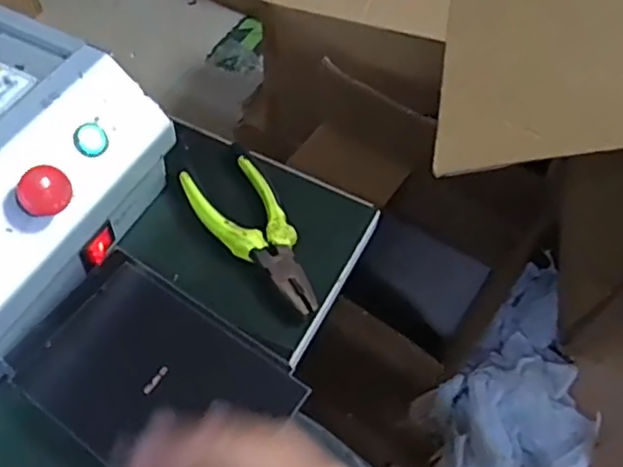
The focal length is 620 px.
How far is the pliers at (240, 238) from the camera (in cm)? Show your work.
Edge pixels: (179, 172), (314, 312)
Physical span parallel to the image plane: about 13.7 cm
Span in the image = sqrt((314 - 179)^2 + (312 - 172)^2) = 194 px
Distance from the camera = focal length * physical span / span in the image = 620 * 13.7 / 194 = 43.8 cm
